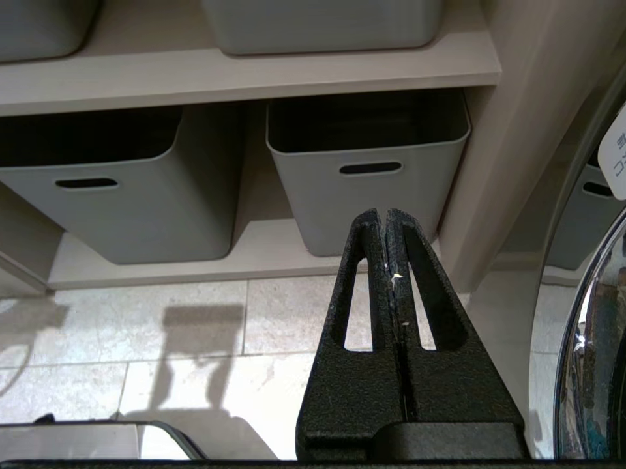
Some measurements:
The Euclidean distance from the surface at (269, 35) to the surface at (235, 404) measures fifty-eight centimetres.
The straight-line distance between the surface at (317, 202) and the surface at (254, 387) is thirty-five centimetres.
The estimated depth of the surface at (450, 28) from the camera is forty-four centimetres.
